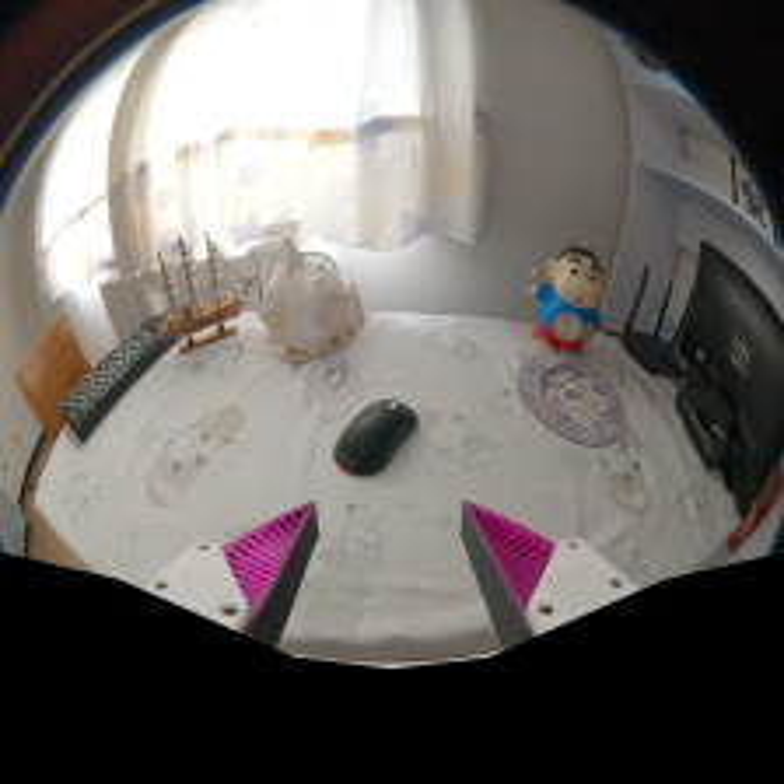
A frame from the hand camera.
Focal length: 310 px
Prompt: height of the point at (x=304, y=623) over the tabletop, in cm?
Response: Its height is 0.0 centimetres.

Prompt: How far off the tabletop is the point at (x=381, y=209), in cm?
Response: It's 20.5 centimetres up.

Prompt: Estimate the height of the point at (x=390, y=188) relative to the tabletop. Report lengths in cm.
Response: It's 25.7 centimetres up.

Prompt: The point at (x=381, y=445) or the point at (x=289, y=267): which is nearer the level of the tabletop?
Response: It's the point at (x=381, y=445).

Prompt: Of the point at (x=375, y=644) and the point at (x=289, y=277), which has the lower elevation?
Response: The point at (x=375, y=644) is lower.

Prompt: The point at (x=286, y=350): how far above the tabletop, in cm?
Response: Its height is 1.9 centimetres.

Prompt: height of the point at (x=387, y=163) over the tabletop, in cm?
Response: Its height is 31.4 centimetres.

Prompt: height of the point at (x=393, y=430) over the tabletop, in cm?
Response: It's 2.1 centimetres up.

